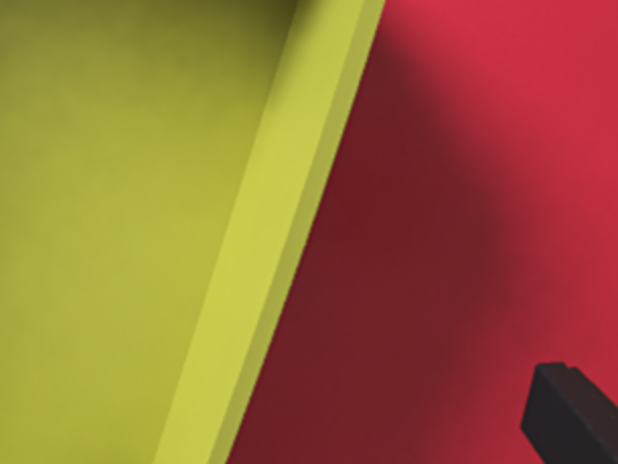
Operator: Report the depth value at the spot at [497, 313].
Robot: Approximately 6.1 inches
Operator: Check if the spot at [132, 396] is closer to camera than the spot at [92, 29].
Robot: No
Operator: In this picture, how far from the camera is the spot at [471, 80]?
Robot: Approximately 5.4 inches
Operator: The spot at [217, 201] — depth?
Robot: Approximately 5.2 inches
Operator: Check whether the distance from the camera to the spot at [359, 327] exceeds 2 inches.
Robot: Yes
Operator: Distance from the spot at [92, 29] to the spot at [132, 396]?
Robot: Approximately 3.1 inches
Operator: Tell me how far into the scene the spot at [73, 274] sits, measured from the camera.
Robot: Approximately 5.1 inches
